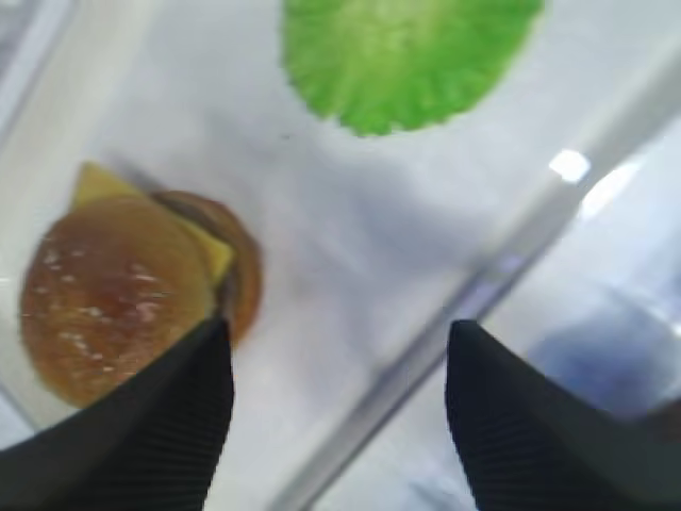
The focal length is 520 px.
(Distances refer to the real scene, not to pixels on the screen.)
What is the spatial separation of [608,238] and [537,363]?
0.198 feet

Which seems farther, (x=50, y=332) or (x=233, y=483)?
(x=233, y=483)

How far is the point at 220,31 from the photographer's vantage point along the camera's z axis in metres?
0.26

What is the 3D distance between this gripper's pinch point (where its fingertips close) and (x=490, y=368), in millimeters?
40

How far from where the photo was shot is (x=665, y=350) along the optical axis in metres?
0.21

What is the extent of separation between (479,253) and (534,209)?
0.096 feet

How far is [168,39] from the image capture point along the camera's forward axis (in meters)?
0.27

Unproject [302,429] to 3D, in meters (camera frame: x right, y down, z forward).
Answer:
(-0.020, 0.096, 0.262)

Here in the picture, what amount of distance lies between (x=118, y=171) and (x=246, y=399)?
0.468 ft

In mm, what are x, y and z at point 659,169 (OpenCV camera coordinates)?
(123, -27, 204)

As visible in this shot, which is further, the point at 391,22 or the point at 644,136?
the point at 391,22

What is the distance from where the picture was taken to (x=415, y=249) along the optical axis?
0.774 ft

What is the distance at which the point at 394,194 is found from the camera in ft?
0.78

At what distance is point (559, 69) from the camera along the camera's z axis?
8.26 inches

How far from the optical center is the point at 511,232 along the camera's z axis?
0.22m

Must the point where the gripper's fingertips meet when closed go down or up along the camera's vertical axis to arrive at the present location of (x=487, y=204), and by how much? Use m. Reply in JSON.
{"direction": "up", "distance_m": 0.040}

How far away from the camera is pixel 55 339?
0.20 metres

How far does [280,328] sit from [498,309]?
0.11 metres

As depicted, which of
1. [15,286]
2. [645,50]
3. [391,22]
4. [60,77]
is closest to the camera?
[645,50]

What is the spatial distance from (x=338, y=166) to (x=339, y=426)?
12.7 centimetres

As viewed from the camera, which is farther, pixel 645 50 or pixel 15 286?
pixel 15 286

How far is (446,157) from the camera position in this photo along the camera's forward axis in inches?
8.97

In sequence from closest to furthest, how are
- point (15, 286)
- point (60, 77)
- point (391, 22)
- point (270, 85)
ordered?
point (391, 22)
point (270, 85)
point (60, 77)
point (15, 286)

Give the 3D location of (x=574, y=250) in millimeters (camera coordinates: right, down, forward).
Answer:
(96, 5, 217)

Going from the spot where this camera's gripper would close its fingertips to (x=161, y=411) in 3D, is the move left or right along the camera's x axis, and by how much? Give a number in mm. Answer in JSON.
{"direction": "left", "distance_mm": 27}

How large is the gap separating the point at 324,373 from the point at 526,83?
0.526 feet

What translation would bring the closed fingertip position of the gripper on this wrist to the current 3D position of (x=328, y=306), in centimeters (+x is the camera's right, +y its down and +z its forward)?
(-0.7, 0.7, 13.0)
